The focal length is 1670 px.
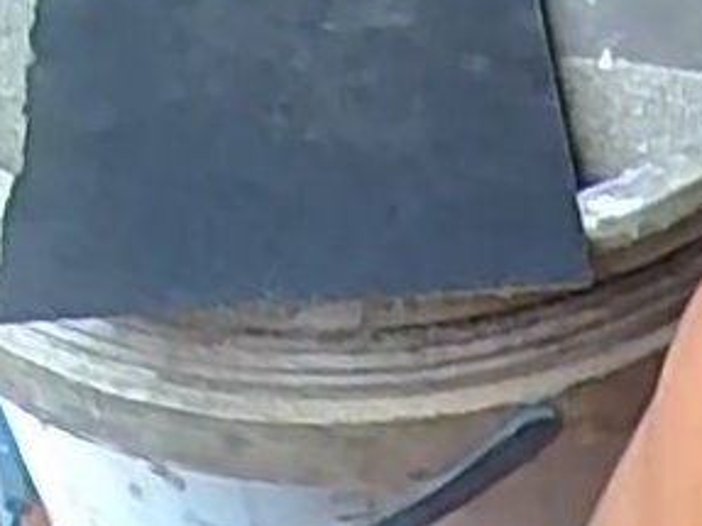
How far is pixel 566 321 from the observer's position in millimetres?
405

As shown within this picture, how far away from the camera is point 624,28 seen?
45.4 centimetres

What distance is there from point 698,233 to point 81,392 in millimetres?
159

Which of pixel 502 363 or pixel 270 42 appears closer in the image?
pixel 502 363

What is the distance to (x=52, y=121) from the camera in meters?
0.429

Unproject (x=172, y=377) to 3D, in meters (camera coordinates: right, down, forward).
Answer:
(-0.044, 0.028, 0.413)

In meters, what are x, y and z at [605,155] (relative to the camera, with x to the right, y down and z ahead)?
(0.065, -0.027, 0.427)

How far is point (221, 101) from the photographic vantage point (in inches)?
17.01

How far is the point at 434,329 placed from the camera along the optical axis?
397 millimetres

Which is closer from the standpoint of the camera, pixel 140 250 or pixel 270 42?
pixel 140 250

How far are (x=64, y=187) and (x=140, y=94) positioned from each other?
39mm

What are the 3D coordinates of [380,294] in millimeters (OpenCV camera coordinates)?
(7, 7, 381)

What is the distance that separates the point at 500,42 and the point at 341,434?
0.111 m

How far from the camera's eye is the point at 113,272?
0.381 meters

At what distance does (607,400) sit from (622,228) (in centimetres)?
5.1

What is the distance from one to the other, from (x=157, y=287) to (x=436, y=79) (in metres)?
0.097

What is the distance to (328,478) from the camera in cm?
42.4

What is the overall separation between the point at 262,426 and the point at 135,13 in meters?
0.126

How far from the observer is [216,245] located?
388 mm

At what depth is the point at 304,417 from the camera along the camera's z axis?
0.411m
